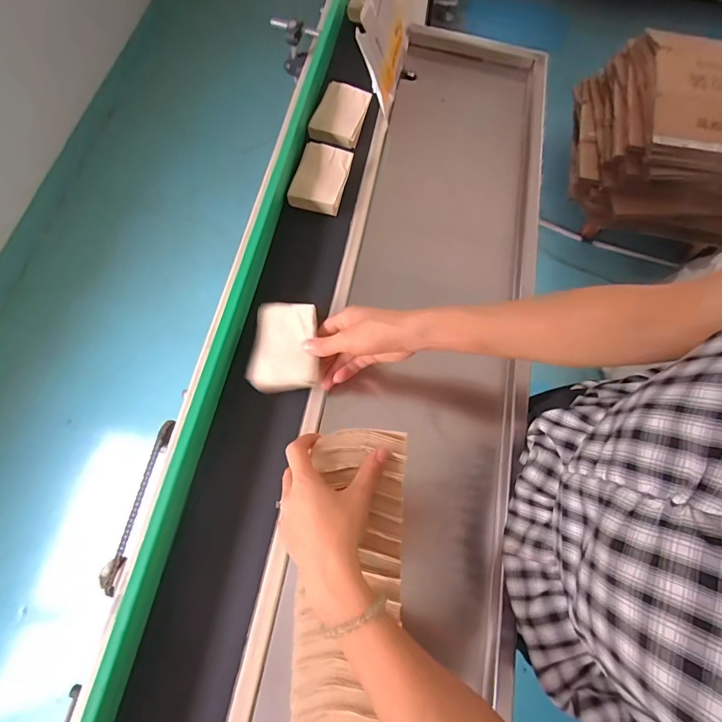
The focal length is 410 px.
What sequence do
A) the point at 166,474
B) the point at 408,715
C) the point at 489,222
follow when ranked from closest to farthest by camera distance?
the point at 408,715 < the point at 166,474 < the point at 489,222

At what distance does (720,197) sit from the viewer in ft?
4.48

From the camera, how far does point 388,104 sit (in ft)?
2.26

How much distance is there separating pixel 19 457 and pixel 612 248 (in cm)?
239.9

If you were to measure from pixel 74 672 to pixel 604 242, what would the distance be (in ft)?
7.89

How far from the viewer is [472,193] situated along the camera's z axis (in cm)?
89.4

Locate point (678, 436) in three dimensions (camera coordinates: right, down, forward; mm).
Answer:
(177, 42, 230)

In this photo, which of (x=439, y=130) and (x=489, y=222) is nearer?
(x=439, y=130)

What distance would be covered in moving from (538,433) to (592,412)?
60 mm

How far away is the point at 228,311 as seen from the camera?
0.57 meters

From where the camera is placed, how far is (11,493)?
56.10 inches

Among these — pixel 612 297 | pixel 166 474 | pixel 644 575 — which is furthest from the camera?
pixel 166 474

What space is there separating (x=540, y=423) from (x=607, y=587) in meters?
0.20

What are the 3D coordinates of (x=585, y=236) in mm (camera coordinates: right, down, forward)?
(942, -522, 1732)

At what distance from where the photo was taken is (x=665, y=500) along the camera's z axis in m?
0.23

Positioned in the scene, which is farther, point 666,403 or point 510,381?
point 510,381

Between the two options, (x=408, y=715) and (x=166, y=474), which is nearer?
(x=408, y=715)

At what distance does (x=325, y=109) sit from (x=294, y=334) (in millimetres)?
410

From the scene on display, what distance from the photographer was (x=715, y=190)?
52.85 inches

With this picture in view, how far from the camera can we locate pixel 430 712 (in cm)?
27.8

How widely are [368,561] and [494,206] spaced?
0.79 m

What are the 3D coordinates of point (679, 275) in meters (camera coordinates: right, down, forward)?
(1.069, -0.288, 1.387)

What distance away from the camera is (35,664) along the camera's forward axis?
1.25 meters
